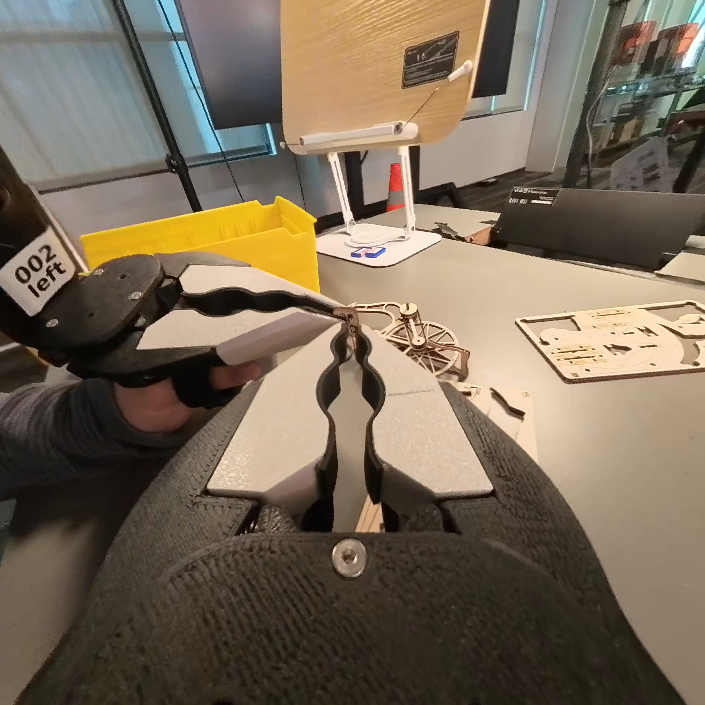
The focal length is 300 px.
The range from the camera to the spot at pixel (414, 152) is 65 in.
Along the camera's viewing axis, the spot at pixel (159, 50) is 75 in out.
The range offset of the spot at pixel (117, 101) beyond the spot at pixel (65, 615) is 68 in.
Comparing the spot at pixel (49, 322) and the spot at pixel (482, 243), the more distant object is the spot at pixel (482, 243).
